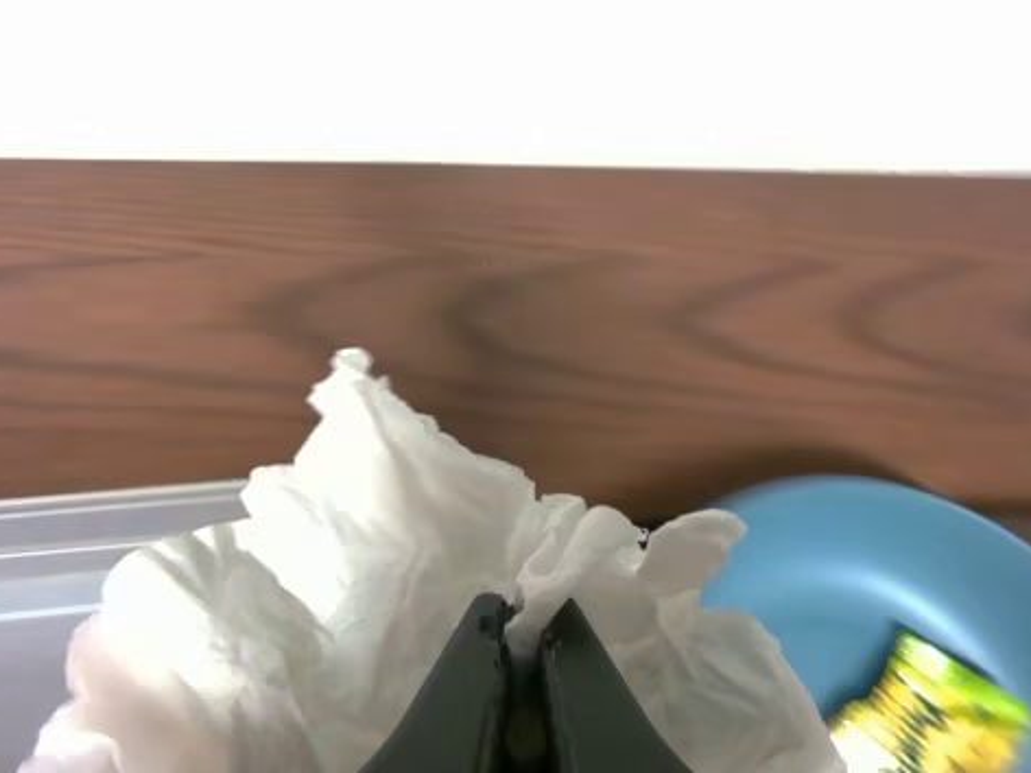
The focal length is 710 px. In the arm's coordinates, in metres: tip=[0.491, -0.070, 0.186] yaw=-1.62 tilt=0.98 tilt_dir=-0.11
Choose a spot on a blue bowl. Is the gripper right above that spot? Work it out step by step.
Blue bowl: at (868, 557)
Spot straight below the gripper: (466, 726)
Gap right in the picture ≈ 0.151 m
Gap up in the picture ≈ 0.058 m
Picture right, in the arm's axes = (cos(yaw), sin(yaw)) = (cos(-1.62), sin(-1.62)) = (-0.049, -0.999)
Picture up, in the arm's axes = (-sin(yaw), cos(yaw)) = (0.999, -0.049)
Move = gap right × picture right + gap up × picture up = 0.151 × (-0.049, -0.999) + 0.058 × (0.999, -0.049) = (0.051, -0.154) m
New position = tip + move = (0.491, -0.070) + (0.051, -0.154) = (0.542, -0.224) m
Distance to move = √(0.051² + (-0.154)²) = 0.162 m
Lined up (within 0.02 m)? 0.162 ≥ 0.02, so no
